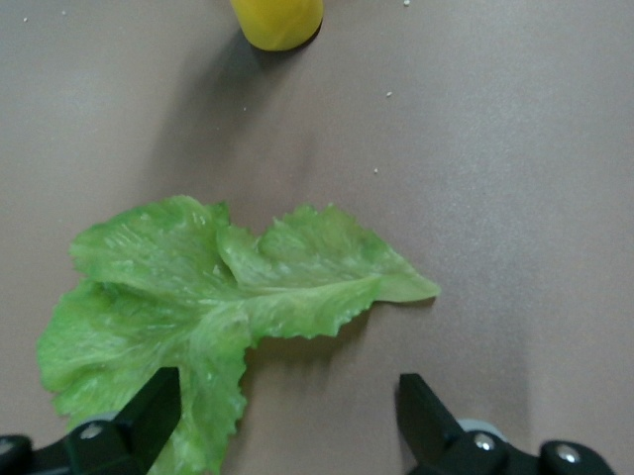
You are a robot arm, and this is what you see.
Query: Estimate the camera's range to the spot at pixel column 398, row 402. (Unit: millimeters) A rough figure will do. Leave out the unit.
Result: 141
Query: So how far away from us is the spot at pixel column 52, row 429 in this picture in millimeters? A rough figure will do. Leave out the unit.
Result: 164
Query: Kindly provide the distance between the spot at pixel column 271, row 225 and the spot at pixel column 84, row 189. (Unit: millimeters) A rough figure will do. Leave out the unit.
Result: 115
